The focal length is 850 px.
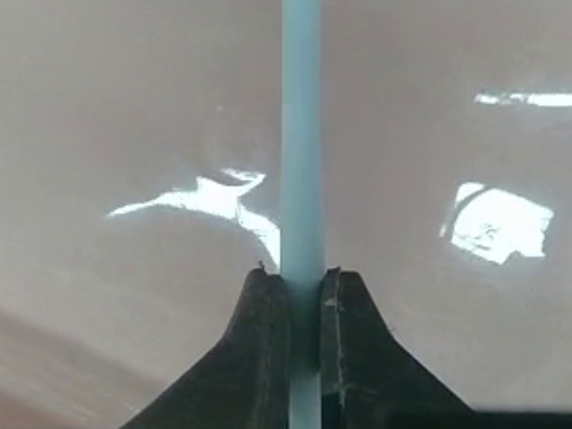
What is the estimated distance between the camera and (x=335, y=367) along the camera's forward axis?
9.7 centimetres

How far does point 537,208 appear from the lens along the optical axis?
0.208 m

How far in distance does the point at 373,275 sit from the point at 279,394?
130mm

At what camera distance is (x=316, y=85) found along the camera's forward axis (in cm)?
12.6

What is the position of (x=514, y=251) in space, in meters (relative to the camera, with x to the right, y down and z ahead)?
(0.058, 0.009, 0.212)

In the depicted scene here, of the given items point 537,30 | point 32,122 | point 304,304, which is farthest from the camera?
point 32,122

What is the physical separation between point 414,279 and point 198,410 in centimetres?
13.8

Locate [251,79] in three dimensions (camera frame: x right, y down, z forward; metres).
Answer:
(-0.008, -0.033, 0.207)

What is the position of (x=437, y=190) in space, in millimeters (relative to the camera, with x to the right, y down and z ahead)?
(38, -6, 210)

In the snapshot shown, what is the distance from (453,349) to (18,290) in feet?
0.382

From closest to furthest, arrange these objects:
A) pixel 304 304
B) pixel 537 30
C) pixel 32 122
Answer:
pixel 304 304 → pixel 537 30 → pixel 32 122

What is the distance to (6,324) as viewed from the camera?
23.4cm

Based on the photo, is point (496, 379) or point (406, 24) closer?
point (406, 24)

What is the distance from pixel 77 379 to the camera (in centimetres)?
23.7

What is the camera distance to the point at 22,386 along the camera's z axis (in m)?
0.240

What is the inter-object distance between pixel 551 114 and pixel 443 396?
0.128 metres

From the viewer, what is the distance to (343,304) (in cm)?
12.0

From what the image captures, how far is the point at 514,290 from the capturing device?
8.46 inches

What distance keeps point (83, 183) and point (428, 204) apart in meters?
0.088

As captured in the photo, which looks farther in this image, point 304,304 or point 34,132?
point 34,132

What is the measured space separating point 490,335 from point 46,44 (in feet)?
0.441

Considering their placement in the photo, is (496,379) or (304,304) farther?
(496,379)

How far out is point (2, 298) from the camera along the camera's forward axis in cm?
23.2
